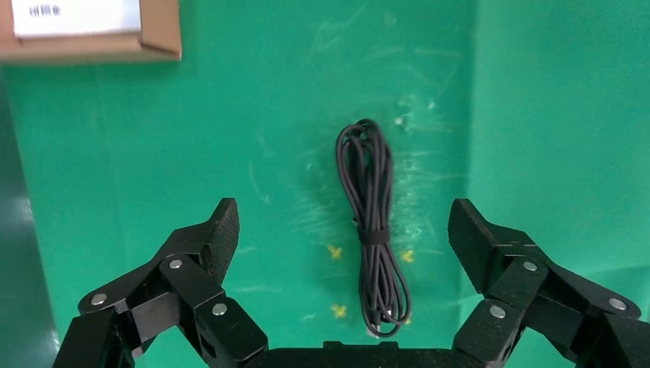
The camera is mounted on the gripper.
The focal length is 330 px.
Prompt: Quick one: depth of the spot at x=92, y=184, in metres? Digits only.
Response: 0.334

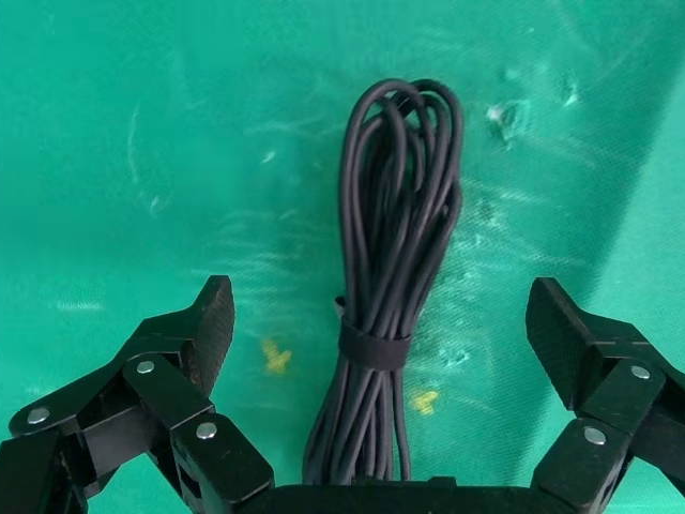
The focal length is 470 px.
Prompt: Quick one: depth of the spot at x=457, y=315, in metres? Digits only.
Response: 0.184

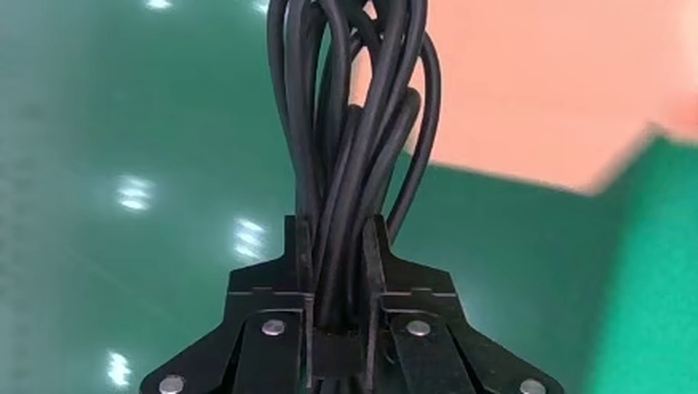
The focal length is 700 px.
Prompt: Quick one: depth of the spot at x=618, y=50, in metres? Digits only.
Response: 0.440

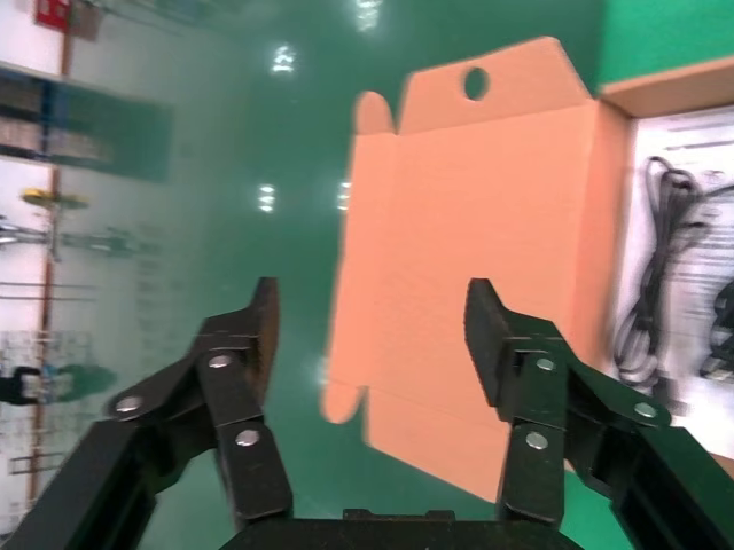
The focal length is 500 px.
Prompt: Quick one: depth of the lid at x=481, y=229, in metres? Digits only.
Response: 0.334

